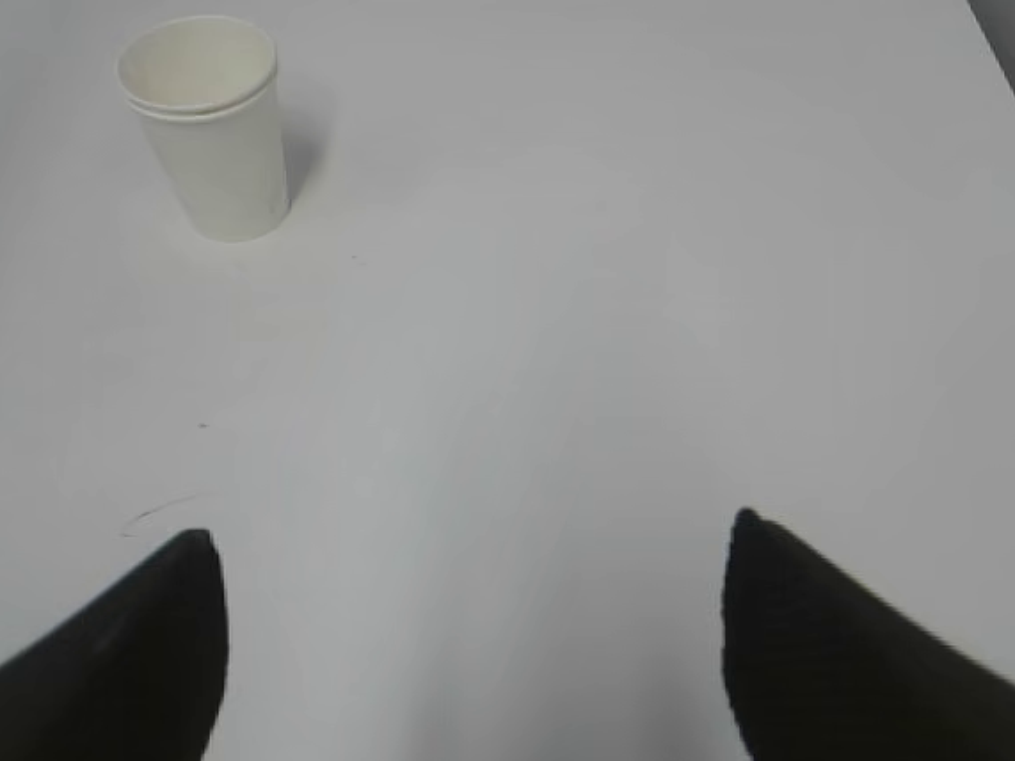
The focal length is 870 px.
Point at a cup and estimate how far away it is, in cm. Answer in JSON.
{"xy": [198, 75], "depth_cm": 44.1}
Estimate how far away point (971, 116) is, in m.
0.514
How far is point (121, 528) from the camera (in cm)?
36.2
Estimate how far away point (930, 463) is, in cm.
37.6
